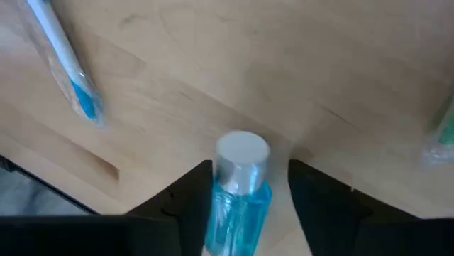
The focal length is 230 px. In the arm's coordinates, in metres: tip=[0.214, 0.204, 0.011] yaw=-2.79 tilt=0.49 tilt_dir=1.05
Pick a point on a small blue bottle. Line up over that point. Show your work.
Small blue bottle: pixel (237, 186)
Going straight down, the gripper lands at: (250, 168)
Offset right in the image ≈ -0.002 m
Offset up in the image ≈ 0.000 m
Image right, in the arm's axes = (cos(yaw), sin(yaw)) = (cos(-2.79), sin(-2.79)) = (-0.939, -0.344)
Image up, in the arm's axes = (-sin(yaw), cos(yaw)) = (0.344, -0.939)
Move = offset right · image right + offset up · image up = -0.002 · (-0.939, -0.344) + 0.000 · (0.344, -0.939) = (0.002, 0.001) m
New position = tip + move = (0.214, 0.204) + (0.002, 0.001) = (0.216, 0.205) m
Distance to move = √(0.002² + 0.001²) = 0.002 m
Lined up before the move (within 0.02 m)? 0.002 < 0.02, so yes
